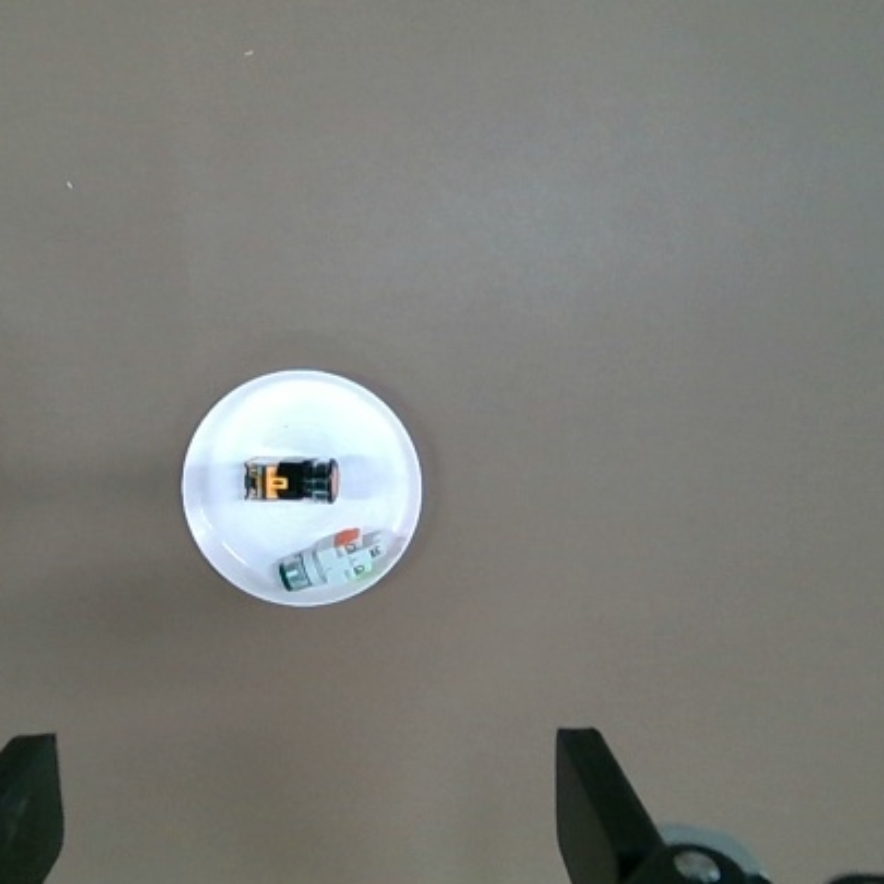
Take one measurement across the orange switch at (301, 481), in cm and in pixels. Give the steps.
Physical span ≈ 7.3 cm
Endpoints: (245, 481), (337, 481)
Span in pixels = 337 - 245 = 92 px
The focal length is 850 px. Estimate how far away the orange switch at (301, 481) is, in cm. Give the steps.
Distance from the camera = focal length * physical span / span in pixels = 850 * 7.3 / 92 = 67.4 cm
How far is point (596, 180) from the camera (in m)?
0.632
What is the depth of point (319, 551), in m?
0.656
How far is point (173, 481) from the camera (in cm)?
67.0
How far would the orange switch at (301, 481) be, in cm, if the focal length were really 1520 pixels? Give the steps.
Distance from the camera = focal length * physical span / span in pixels = 1520 * 7.3 / 92 = 120.6 cm
